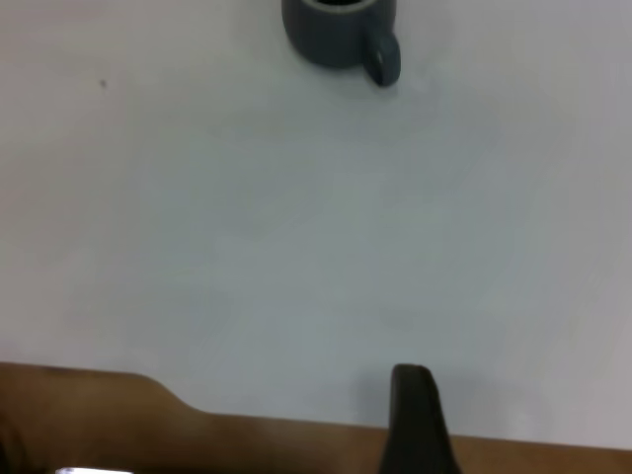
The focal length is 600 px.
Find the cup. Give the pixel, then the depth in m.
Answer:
[333,34], 0.470 m

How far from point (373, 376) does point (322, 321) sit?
0.058 meters

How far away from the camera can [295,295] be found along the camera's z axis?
48.1 cm

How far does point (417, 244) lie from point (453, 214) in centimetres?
4.0

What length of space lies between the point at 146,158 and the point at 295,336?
19.4cm

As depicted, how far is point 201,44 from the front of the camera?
20.79 inches

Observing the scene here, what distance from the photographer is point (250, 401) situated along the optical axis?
464 millimetres

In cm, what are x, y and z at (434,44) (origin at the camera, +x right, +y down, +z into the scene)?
(10.8, -17.2, 52.7)

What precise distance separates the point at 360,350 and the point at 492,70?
0.871 feet

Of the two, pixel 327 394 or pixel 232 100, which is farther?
pixel 232 100

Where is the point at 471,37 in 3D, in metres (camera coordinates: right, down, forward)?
(0.140, -0.179, 0.529)

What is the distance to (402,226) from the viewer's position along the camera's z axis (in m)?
0.492

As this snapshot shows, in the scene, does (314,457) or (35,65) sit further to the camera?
(35,65)

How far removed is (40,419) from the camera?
0.460m

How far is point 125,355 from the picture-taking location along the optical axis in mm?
472

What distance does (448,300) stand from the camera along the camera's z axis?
479 millimetres

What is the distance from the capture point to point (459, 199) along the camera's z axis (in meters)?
0.497

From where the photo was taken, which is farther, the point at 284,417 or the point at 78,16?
the point at 78,16
